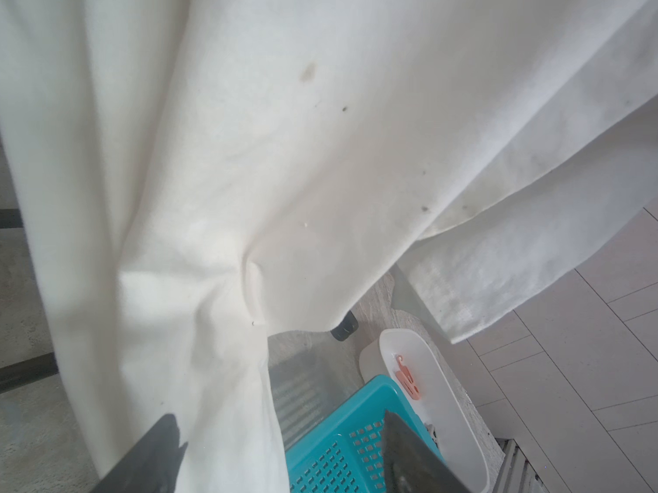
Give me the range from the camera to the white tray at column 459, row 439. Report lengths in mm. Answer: 537
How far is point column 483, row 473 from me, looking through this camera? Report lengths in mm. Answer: 492
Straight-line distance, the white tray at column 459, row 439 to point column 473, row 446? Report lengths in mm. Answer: 20
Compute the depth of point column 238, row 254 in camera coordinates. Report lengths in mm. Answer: 137
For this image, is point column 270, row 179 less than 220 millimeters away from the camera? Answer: Yep.
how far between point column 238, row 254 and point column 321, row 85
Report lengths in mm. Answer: 77
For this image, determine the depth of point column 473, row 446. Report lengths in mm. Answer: 523
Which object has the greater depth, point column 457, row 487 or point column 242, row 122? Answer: point column 242, row 122
